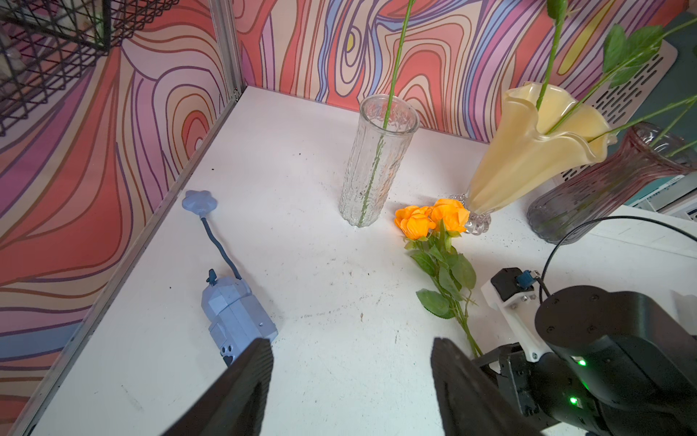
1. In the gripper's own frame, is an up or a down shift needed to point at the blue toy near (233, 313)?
Down.
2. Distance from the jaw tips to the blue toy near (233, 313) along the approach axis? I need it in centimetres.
Around 13.7 cm.
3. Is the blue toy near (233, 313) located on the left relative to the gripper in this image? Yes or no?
Yes.
